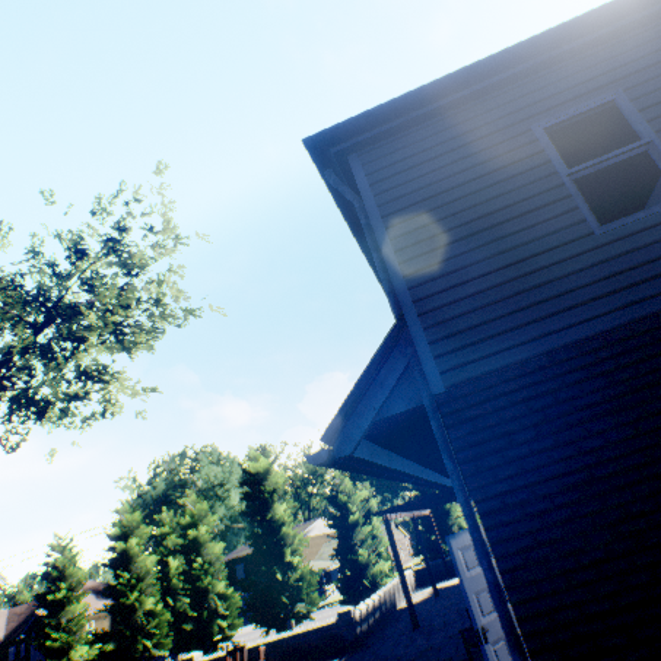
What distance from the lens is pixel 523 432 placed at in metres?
4.16

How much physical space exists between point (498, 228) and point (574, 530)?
9.85ft

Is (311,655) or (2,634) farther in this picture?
(2,634)

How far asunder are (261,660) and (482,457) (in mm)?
8854

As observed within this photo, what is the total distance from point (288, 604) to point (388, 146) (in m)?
30.0

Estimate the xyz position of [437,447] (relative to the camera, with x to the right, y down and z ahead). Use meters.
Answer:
(1.82, 1.96, 7.79)

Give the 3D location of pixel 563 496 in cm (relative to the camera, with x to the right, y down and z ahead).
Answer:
(202, 143, 389)

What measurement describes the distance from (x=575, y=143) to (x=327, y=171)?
150 inches

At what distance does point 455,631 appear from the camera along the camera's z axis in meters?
11.1

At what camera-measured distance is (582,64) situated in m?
5.23

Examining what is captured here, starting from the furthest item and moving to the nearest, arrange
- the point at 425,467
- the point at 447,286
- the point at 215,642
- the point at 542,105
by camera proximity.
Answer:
the point at 215,642 > the point at 425,467 > the point at 542,105 > the point at 447,286

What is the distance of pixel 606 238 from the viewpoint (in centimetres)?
448

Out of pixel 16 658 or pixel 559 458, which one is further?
pixel 16 658

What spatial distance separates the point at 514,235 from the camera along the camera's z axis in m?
4.82

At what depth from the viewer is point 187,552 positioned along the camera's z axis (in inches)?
1268

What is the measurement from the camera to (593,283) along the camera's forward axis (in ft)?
14.4

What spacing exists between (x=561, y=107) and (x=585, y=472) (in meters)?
4.01

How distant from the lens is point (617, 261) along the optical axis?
437 cm

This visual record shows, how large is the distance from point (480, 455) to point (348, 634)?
11.4 metres

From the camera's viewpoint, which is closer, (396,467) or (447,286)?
(447,286)

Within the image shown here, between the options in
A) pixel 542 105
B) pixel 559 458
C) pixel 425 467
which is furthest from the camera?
pixel 425 467

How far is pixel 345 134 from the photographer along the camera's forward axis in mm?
5568

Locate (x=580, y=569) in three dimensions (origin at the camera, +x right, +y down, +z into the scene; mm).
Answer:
(2043, 1946, 3688)
